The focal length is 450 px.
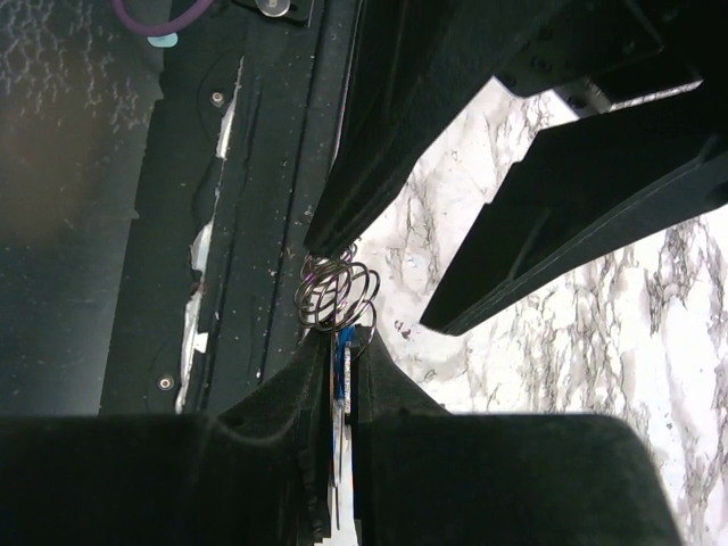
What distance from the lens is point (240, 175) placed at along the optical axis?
38.4 cm

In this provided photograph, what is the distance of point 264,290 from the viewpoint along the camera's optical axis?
390 millimetres

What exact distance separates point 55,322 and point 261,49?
0.928ft

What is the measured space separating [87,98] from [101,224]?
0.102 metres

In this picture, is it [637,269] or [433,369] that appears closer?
[433,369]

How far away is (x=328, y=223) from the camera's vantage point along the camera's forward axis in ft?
0.357

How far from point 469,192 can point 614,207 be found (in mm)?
340

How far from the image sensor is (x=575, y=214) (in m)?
0.112

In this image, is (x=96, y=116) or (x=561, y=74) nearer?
(x=561, y=74)

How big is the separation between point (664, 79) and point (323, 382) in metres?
0.123

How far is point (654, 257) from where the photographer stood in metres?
0.489

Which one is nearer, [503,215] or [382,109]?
[382,109]

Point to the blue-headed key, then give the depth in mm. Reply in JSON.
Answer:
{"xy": [341, 355], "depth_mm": 120}

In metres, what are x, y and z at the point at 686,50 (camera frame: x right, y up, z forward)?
(0.073, 0.052, 0.101)

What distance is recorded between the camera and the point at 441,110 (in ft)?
0.294

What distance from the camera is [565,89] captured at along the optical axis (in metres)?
0.138

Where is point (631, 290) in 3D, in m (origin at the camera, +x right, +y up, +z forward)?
(0.287, -0.016, 0.480)

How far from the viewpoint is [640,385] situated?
18.95 inches
